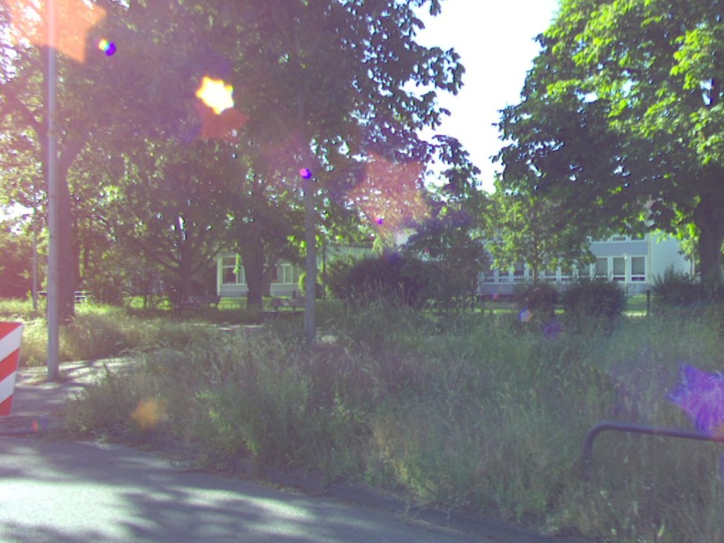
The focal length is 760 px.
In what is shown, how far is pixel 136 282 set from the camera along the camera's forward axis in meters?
33.1

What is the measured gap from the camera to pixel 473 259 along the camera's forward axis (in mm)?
19808

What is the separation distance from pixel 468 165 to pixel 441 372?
3.67m

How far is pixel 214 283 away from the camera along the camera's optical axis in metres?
69.5

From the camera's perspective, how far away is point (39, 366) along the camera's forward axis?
14.1m

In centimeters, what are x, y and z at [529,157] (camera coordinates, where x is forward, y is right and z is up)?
(1714, 387, 257)

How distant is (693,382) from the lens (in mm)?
6513

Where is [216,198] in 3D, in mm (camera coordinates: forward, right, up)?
(25845, -4748, 2336)

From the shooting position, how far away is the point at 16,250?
45010 millimetres

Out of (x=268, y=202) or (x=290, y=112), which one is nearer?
(x=290, y=112)

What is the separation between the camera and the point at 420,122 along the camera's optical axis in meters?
10.7

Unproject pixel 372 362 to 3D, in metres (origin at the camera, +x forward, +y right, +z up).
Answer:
(8.21, 0.13, -0.95)

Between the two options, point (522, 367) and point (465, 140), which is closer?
point (522, 367)

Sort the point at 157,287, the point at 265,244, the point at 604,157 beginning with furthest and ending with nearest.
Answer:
the point at 157,287, the point at 265,244, the point at 604,157

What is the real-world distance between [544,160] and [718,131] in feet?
16.5

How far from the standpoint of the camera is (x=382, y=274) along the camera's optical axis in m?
22.2

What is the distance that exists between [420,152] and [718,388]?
4982 mm

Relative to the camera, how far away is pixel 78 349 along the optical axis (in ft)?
49.5

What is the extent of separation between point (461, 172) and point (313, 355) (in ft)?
11.5

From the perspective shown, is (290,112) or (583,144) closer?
(290,112)

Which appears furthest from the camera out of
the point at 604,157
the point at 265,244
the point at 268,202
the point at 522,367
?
the point at 268,202

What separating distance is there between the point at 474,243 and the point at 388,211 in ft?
119

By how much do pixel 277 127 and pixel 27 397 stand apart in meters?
4.94
